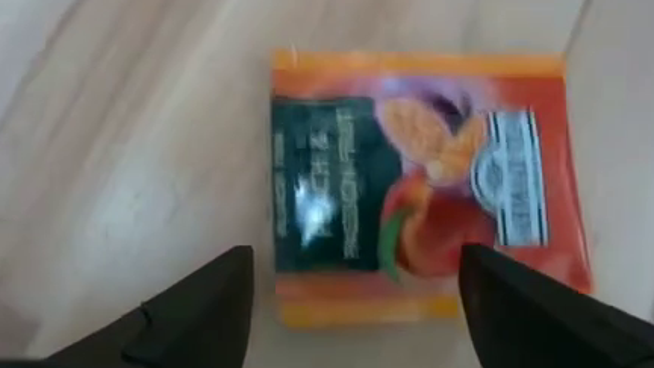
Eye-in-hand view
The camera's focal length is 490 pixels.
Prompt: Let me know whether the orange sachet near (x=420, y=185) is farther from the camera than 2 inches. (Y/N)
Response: Y

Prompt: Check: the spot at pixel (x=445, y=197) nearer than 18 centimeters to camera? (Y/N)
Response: Y

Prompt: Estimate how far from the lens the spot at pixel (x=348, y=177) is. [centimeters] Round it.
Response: around 12 centimeters

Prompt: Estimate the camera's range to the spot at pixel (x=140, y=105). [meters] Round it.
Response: around 0.12 meters

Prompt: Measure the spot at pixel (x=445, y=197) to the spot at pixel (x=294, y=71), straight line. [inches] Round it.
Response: around 2 inches

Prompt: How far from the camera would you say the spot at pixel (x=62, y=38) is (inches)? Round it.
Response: around 5 inches

